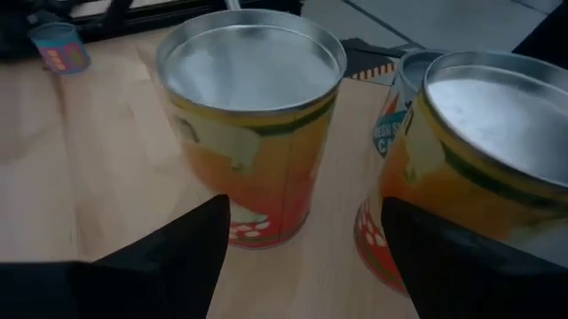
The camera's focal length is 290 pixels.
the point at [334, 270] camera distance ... 16.7 cm.
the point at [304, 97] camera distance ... 9.9 cm.
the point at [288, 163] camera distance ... 11.3 cm.
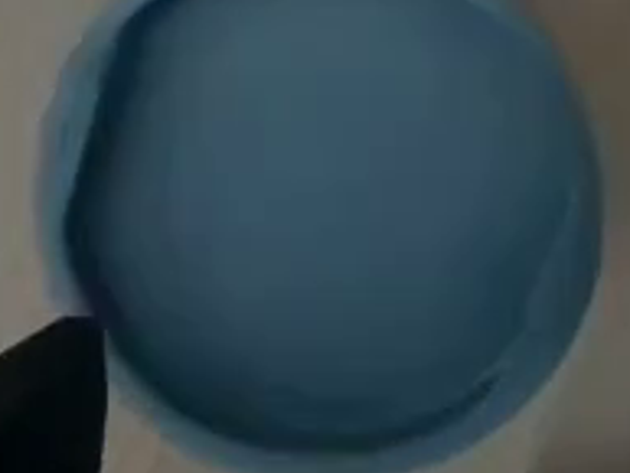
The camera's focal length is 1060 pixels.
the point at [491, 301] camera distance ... 13.2 cm.
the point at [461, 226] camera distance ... 13.0 cm.
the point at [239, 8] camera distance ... 12.9 cm.
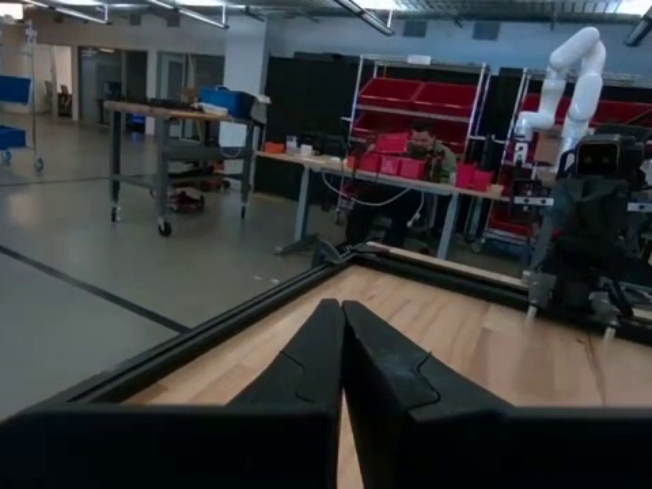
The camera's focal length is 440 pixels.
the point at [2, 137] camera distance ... 507.8 cm.
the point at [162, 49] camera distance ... 552.6 cm.
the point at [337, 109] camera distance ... 450.4 cm.
